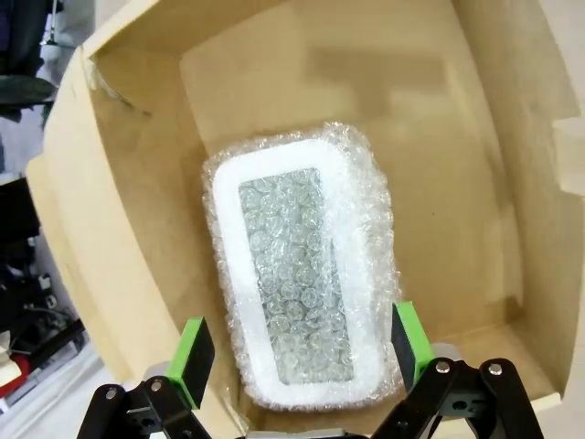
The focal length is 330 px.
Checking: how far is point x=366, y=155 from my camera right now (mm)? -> It's about 145mm away.
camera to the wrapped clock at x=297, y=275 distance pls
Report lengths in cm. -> The depth is 15.3cm.
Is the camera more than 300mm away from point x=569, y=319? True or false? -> False
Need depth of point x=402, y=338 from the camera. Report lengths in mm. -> Estimated at 124mm.
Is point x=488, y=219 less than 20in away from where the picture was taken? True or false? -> True
